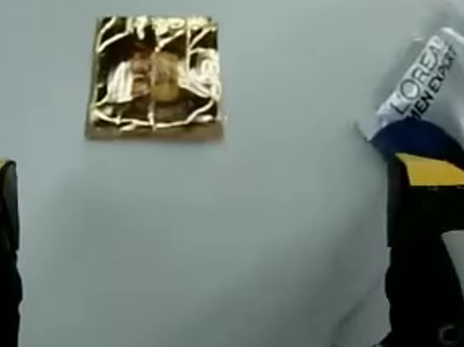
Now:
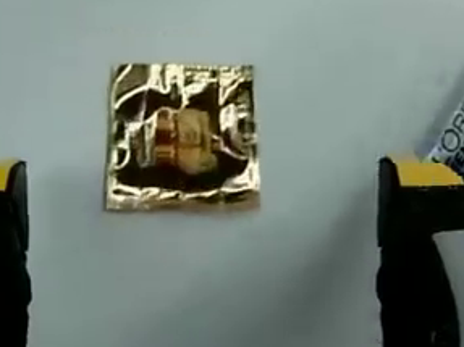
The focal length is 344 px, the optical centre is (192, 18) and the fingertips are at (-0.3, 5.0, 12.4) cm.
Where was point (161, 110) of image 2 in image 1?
[137, 54]
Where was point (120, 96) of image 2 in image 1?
[103, 41]
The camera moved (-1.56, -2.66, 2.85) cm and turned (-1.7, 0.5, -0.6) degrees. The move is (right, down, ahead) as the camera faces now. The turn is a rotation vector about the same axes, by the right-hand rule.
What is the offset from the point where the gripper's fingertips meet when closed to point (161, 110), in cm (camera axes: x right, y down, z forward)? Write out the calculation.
Match in image 1: (137, 54)
Lens distortion: small
Without the rotation = (137, 54) rotated by (1.7, -0.5, 0.6) degrees = (134, 43)
Disparity in y = 43 − 110 = -67 px
Pixels from centre = 43 − 18 = 25 px
Depth = (focal length × move down − pixels from centre × move ahead) ÷ disparity = (344 × (-2.66) − 25 × 2.85) ÷ (-67) = (-915.04 − 71.25) ÷ (-67) = -986.29 ÷ (-67) = 14.7 cm
Right of the camera ≈ -1.4 cm
Down from the camera ≈ 4.1 cm
Offset = (right, down, depth) − fingertips = (-1.4, 4.1, 14.7) − (-0.3, 5.0, 12.4) = (-1.1, -0.9, 2.3) cm
Between the fingers? no
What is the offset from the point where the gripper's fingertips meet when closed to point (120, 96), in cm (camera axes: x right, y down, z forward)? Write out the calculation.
Match in image 1: (103, 41)
Lens distortion: small
Without the rotation = (103, 41) rotated by (1.7, -0.5, 0.6) degrees = (100, 30)
Disparity in y = 30 − 96 = -66 px
Pixels from centre = 30 − 18 = 12 px
Depth = (focal length × move down − pixels from centre × move ahead) ÷ disparity = (344 × (-2.66) − 12 × 2.85) ÷ (-66) = (-915.04 − 34.2) ÷ (-66) = -949.24 ÷ (-66) = 14.4 cm
Right of the camera ≈ -3.1 cm
Down from the camera ≈ 3.4 cm
Offset = (right, down, depth) − fingertips = (-3.1, 3.4, 14.4) − (-0.3, 5.0, 12.4) = (-2.8, -1.6, 2.0) cm
Between the fingers? no
